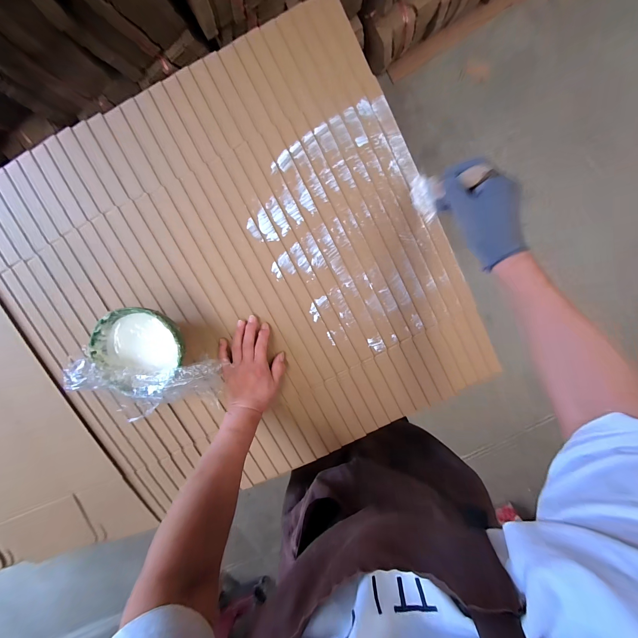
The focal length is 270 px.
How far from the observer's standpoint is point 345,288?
479 millimetres

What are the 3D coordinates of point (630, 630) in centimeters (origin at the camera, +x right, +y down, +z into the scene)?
(16.0, 16.0, 14.0)

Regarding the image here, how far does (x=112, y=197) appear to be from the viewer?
0.446m

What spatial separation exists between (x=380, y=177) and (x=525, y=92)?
1160mm

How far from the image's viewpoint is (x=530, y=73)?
1.055 metres

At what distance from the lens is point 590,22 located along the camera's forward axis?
3.494 ft

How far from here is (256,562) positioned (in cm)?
136.7

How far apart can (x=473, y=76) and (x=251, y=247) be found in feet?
3.964

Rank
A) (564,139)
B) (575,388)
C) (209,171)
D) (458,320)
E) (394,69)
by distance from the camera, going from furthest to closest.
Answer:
(564,139) → (394,69) → (458,320) → (209,171) → (575,388)

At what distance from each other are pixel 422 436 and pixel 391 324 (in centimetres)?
29.2

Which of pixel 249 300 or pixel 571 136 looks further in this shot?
pixel 571 136

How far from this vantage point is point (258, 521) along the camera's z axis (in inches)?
57.28

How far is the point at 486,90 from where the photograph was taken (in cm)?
104.7

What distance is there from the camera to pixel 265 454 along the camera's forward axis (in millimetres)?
523

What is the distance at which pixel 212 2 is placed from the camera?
63.6cm

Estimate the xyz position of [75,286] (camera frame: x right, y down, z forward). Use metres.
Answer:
(-0.419, -0.055, 0.472)

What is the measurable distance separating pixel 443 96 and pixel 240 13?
2.656 feet

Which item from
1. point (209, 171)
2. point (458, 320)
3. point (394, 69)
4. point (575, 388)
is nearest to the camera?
point (575, 388)

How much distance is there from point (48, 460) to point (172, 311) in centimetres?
61.7

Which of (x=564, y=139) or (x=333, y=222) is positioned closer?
(x=333, y=222)

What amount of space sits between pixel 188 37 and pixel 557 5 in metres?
1.309

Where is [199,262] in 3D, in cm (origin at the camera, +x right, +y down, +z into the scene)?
(-20.3, -9.6, 46.5)

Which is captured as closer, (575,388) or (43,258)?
(575,388)
